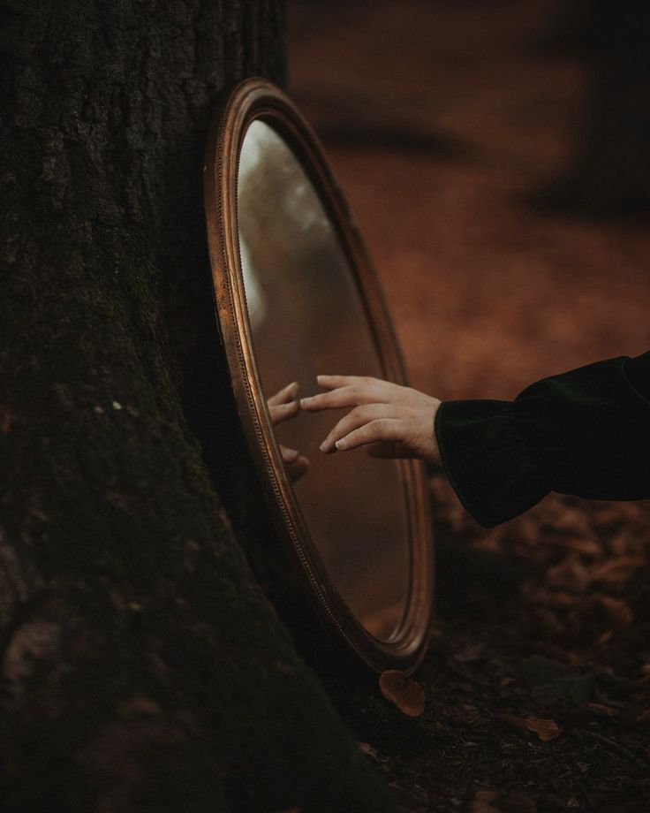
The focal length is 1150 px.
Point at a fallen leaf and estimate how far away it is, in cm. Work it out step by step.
Position in the image: (402, 692)
Edge pixels: (382, 672), (422, 711)
Apparent span = sqrt((422 - 382)^2 + (711 - 672)^2) = 56 px
Actual span: about 6.3 cm
Depth = focal length * actual span / apparent span = 1150 * 6.3 / 56 = 129.4 cm
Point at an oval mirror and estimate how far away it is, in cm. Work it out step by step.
Position in the image: (298, 340)
Edge pixels: (240, 84), (390, 667)
Apparent span = sqrt((390 - 240)^2 + (667 - 84)^2) = 602 px
Actual span: about 73.4 cm
Depth = focal length * actual span / apparent span = 1150 * 73.4 / 602 = 140.2 cm
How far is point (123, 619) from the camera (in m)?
1.00
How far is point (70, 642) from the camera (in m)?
0.98
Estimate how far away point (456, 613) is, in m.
1.63
